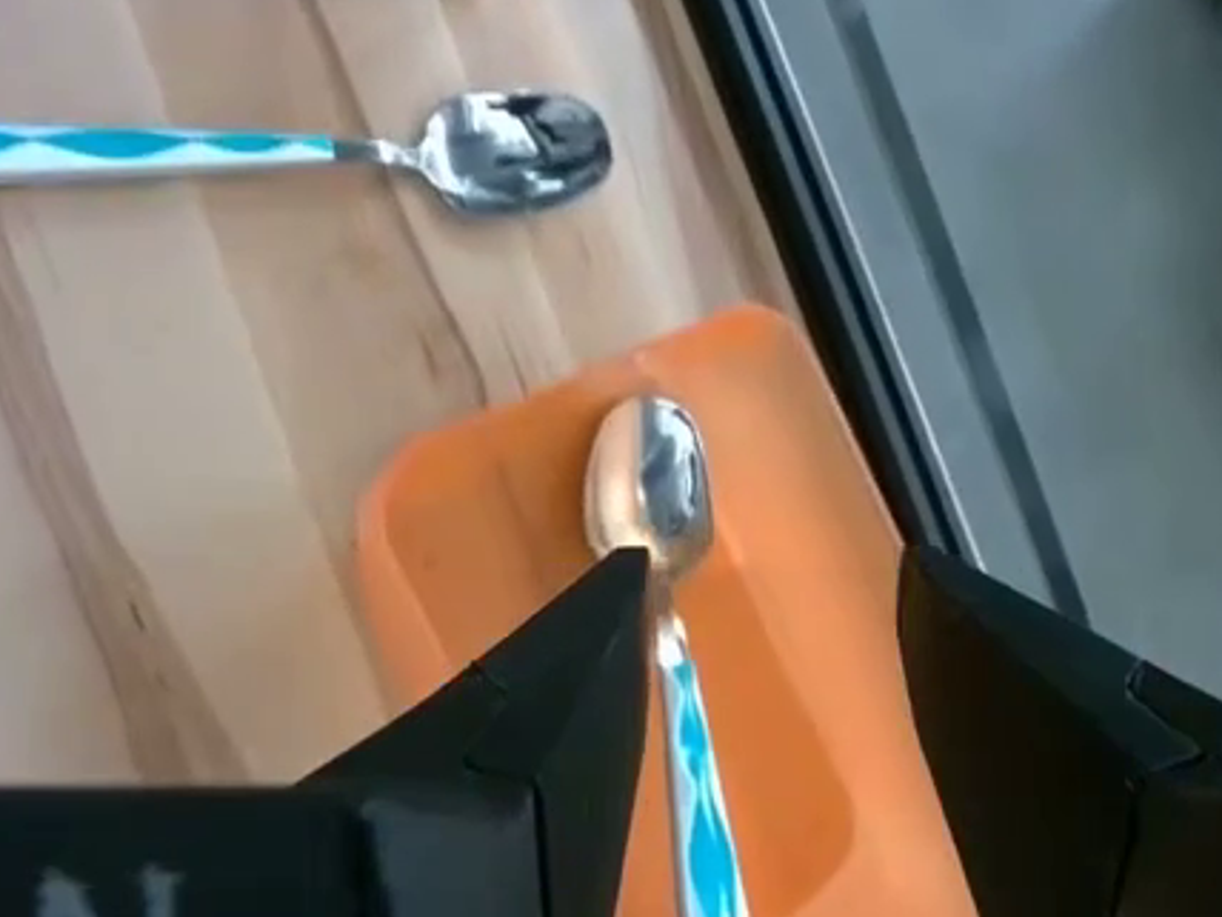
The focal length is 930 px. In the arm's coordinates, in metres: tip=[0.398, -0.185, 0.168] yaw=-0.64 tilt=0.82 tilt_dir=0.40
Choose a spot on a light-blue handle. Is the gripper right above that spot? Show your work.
Light-blue handle: at (652, 472)
Spot straight below the gripper: (447, 679)
Gap right in the image ≈ 0.049 m
Gap up in the image ≈ 0.059 m
Image right, in the arm's axes = (cos(yaw), sin(yaw)) = (cos(-0.64), sin(-0.64)) = (0.802, -0.597)
Image up, in the arm's axes = (-sin(yaw), cos(yaw)) = (0.597, 0.802)
Move = gap right · image right + gap up · image up = 0.049 · (0.802, -0.597) + 0.059 · (0.597, 0.802) = (0.075, 0.018) m
Goal = tip + move = (0.398, -0.185) + (0.075, 0.018) = (0.473, -0.167) m
Distance to move = √(0.075² + 0.018²) = 0.077 m
Lined up (within 0.02 m)? 0.077 ≥ 0.02, so no
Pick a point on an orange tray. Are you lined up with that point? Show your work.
Orange tray: at (486, 584)
Spot straight below the gripper: (447, 679)
Gap right in the image ≈ 0.009 m
Gap up in the image ≈ 0.027 m
Image right, in the arm's axes = (cos(yaw), sin(yaw)) = (cos(-0.64), sin(-0.64)) = (0.802, -0.597)
Image up, in the arm's axes = (-sin(yaw), cos(yaw)) = (0.597, 0.802)
Move = gap right · image right + gap up · image up = 0.009 · (0.802, -0.597) + 0.027 · (0.597, 0.802) = (0.023, 0.016) m
Goal = tip + move = (0.398, -0.185) + (0.023, 0.016) = (0.421, -0.169) m
Distance to move = √(0.023² + 0.016²) = 0.028 m
Lined up (within 0.02 m)? 0.028 ≥ 0.02, so no
